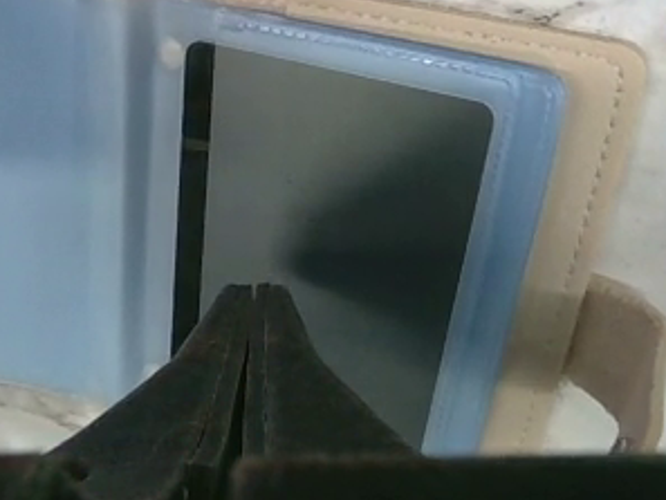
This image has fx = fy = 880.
<question>distance camera the spot at pixel (375,178)
[inches]</question>
<answer>6.0 inches.</answer>
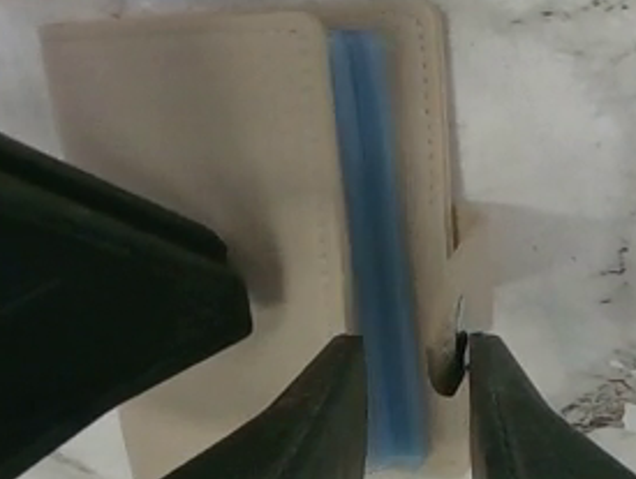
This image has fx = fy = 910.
<question>distance camera the spot at pixel (496,65)
[inches]</question>
<answer>6.8 inches.</answer>
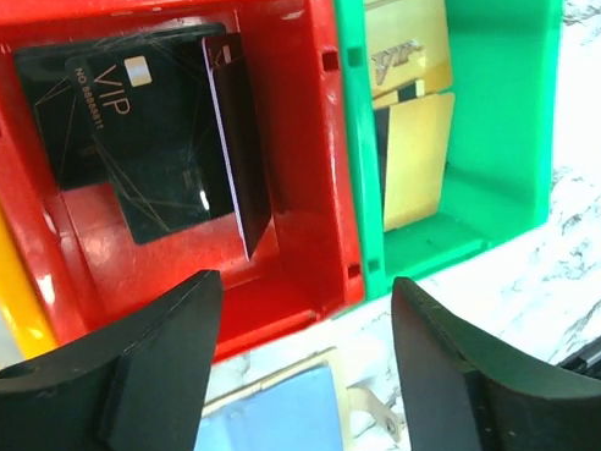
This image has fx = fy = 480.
<question>distance camera the spot at pixel (122,149)
[inches]</question>
<answer>8.3 inches.</answer>
